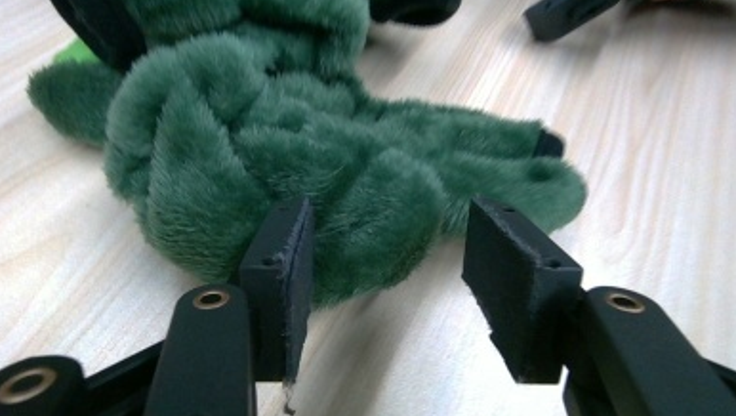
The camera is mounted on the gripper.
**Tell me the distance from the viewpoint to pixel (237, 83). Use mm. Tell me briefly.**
Looking through the camera, pixel (237, 83) is about 102 mm away.

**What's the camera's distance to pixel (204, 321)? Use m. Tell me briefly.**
From where the picture was taken, pixel (204, 321) is about 0.062 m away.

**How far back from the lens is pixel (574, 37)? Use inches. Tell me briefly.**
Relative to the camera, pixel (574, 37) sits at a depth of 9.2 in.

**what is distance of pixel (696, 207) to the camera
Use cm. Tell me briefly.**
From where the picture was taken, pixel (696, 207) is about 18.1 cm away.

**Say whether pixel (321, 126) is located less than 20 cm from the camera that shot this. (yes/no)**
yes

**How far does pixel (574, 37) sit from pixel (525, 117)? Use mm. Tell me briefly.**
In the real scene, pixel (525, 117) and pixel (574, 37) are separated by 79 mm, point to point.

